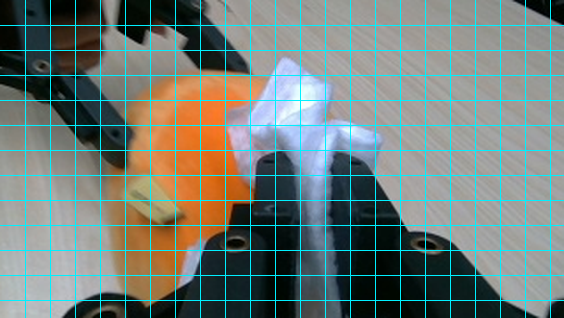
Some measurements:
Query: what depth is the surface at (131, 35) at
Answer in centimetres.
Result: Approximately 21.1 cm
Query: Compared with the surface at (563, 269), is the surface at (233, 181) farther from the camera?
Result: No
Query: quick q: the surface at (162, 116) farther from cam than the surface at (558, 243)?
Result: No
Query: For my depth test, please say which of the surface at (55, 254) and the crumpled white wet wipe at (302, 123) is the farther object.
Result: The surface at (55, 254)
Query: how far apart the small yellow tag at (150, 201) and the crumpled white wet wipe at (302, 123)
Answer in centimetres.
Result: Approximately 5.1 cm
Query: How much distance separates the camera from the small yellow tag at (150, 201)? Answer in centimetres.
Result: Approximately 11.1 cm
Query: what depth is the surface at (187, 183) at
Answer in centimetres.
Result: Approximately 11.4 cm
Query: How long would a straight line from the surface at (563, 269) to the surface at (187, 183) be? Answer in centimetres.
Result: Approximately 23.4 cm
